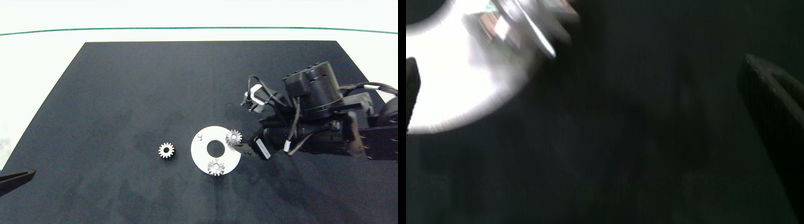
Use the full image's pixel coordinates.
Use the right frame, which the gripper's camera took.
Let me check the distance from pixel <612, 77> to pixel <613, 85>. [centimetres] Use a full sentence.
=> Measured point to point, pixel <612, 77> and pixel <613, 85> are 0.4 cm apart.
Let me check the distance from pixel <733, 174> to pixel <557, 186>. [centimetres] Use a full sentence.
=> Measured point to point, pixel <733, 174> and pixel <557, 186> are 8.3 cm apart.
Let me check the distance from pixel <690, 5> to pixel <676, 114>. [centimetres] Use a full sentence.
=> Measured point to point, pixel <690, 5> and pixel <676, 114> are 4.9 cm apart.
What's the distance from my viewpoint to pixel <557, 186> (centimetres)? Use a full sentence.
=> The distance between the lens and pixel <557, 186> is 19.5 cm.
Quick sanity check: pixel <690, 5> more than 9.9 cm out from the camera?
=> yes
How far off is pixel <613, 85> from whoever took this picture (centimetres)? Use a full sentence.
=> In camera coordinates, pixel <613, 85> has a depth of 18.7 cm.
